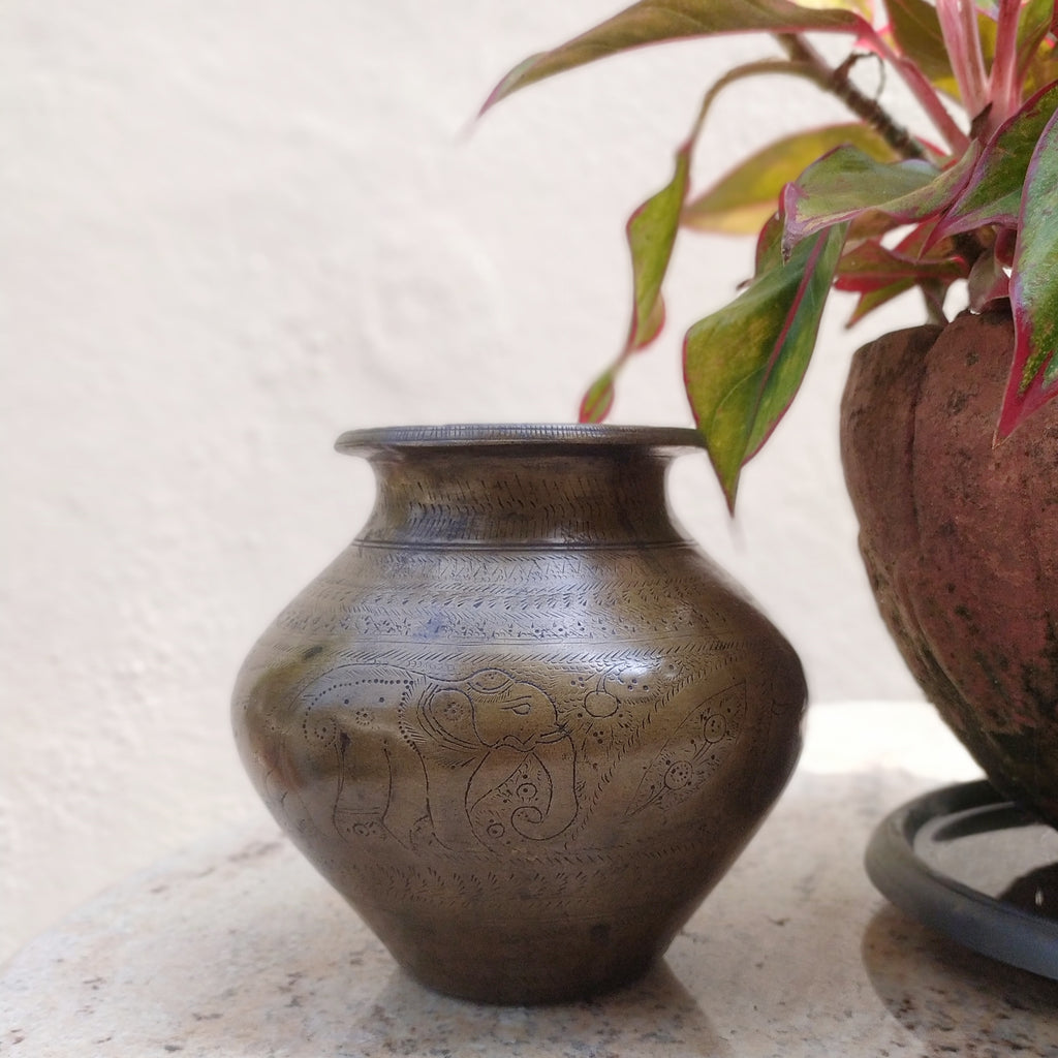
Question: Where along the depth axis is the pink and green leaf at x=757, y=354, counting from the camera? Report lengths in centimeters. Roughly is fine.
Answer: 57 cm

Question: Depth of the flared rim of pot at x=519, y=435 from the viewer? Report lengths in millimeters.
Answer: 552 mm

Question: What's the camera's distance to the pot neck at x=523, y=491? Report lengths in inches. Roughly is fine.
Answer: 22 in

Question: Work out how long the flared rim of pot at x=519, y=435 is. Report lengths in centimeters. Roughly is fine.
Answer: 11 cm

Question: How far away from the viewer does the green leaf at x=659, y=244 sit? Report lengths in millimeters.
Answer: 629 mm

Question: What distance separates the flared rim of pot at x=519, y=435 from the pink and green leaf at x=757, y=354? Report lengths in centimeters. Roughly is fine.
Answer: 8 cm

